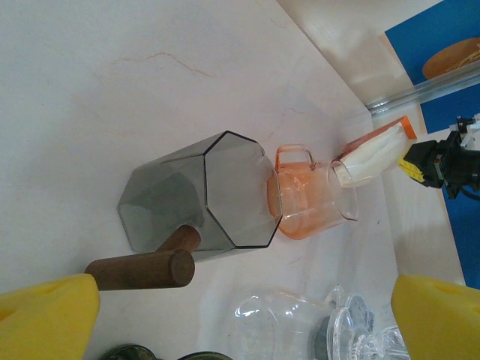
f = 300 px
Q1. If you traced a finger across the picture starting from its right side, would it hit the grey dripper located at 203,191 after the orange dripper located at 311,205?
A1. yes

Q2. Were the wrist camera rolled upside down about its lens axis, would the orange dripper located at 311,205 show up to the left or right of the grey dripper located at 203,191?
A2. left

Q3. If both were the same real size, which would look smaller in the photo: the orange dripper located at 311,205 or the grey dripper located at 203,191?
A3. the orange dripper

